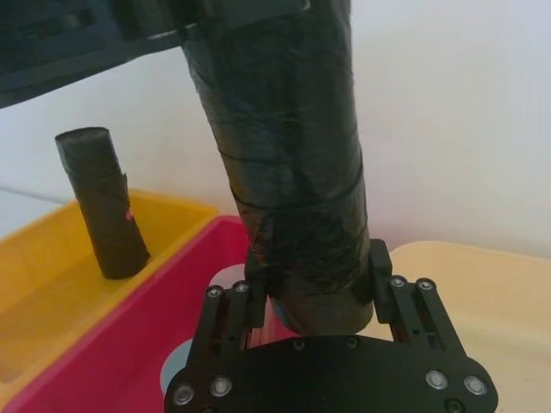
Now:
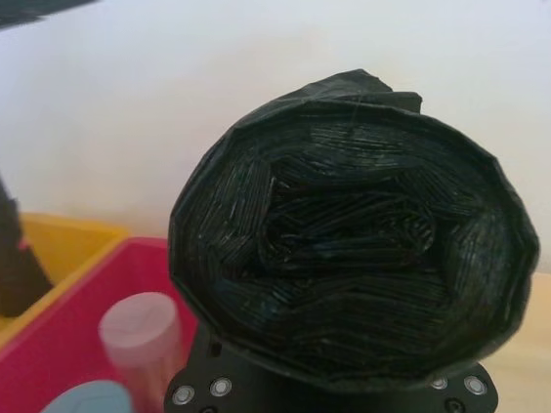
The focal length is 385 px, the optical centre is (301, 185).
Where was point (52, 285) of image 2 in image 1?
[149, 254]
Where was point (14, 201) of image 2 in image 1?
[125, 176]
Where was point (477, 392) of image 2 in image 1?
on the gripper
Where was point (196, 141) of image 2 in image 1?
hidden
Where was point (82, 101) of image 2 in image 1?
[184, 88]
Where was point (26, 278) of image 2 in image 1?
[131, 245]
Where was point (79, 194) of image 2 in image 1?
[172, 174]
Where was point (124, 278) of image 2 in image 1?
[216, 252]
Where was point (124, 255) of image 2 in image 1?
[217, 230]
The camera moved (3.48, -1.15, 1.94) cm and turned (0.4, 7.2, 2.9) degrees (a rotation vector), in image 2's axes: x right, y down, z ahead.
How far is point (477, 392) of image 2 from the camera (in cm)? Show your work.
Match in image 1: it moves with the camera, so can't triangulate
Depth by eye ≈ 10.0 cm
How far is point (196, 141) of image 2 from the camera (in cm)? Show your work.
Match in image 1: hidden, so can't triangulate
Depth by eye ≈ 37.5 cm
